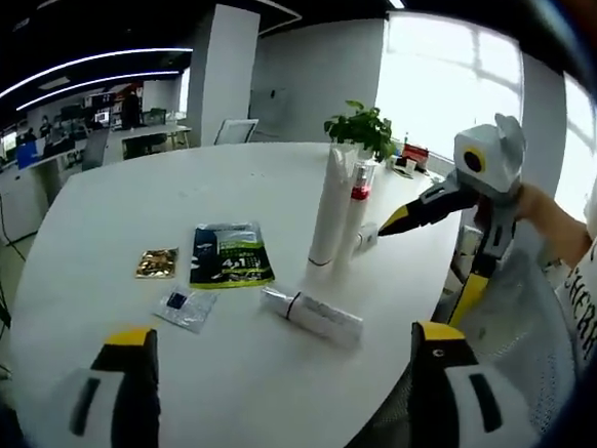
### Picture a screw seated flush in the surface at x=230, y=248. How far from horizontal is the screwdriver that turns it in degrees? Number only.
88

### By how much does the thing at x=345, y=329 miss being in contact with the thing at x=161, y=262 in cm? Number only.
13.0

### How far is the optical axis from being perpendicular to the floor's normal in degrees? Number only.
29

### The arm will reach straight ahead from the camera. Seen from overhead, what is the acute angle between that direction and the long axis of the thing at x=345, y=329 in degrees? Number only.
70

